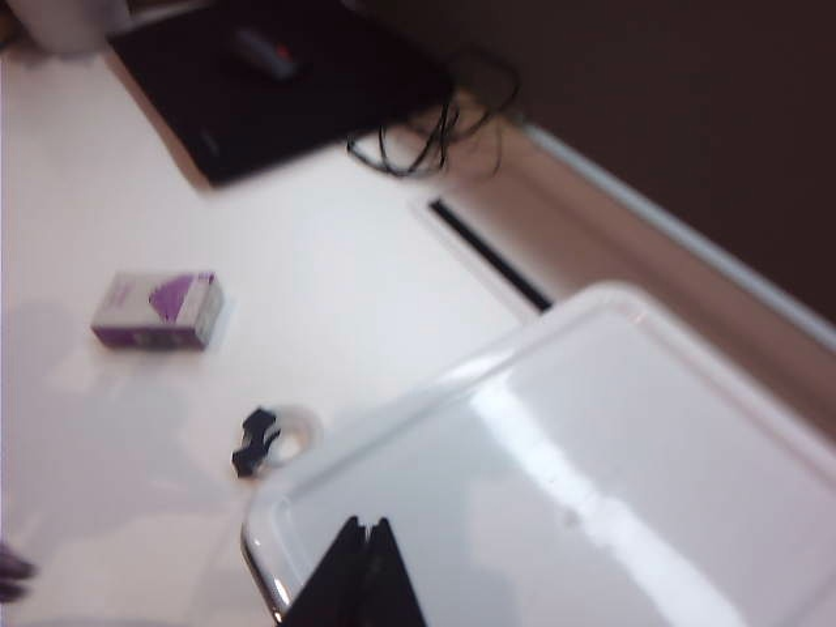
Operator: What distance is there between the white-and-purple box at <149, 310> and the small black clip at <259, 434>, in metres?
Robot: 0.131 m
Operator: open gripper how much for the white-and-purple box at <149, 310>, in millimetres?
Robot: 56 mm
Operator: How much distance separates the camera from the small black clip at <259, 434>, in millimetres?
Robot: 361 mm
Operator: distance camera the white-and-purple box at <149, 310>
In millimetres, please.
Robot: 416 mm
